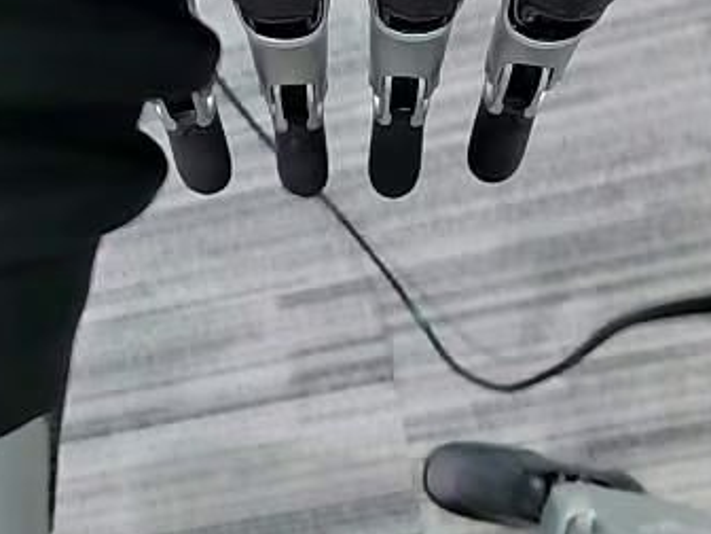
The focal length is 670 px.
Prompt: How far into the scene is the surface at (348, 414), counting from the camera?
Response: Around 60.8 cm.

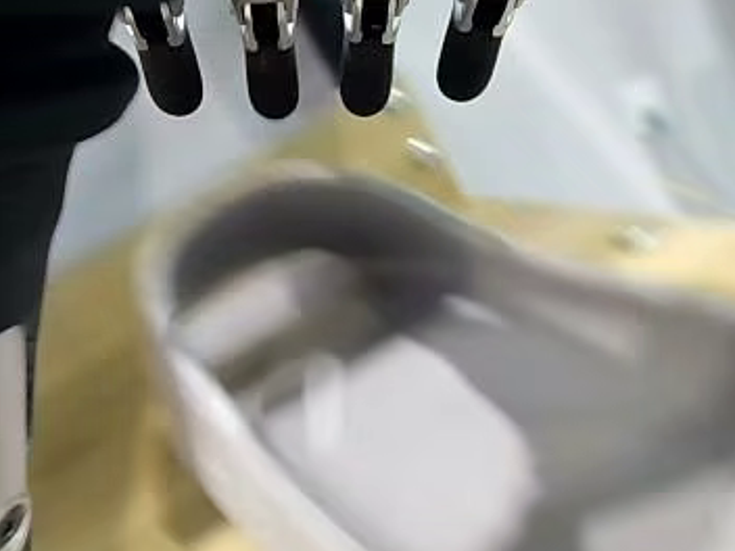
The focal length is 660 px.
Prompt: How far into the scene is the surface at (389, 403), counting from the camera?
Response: Around 9.4 cm.

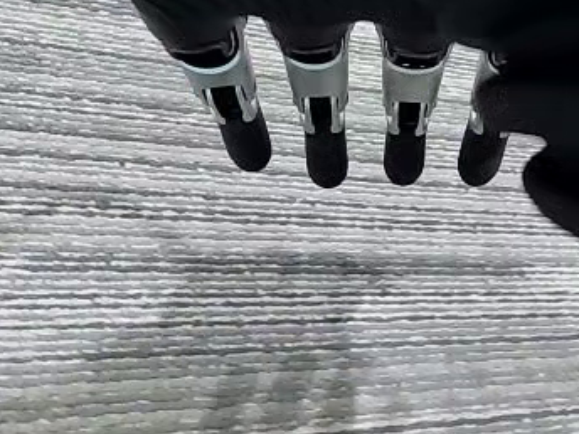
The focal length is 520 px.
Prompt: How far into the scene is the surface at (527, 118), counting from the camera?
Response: Around 6.3 cm.

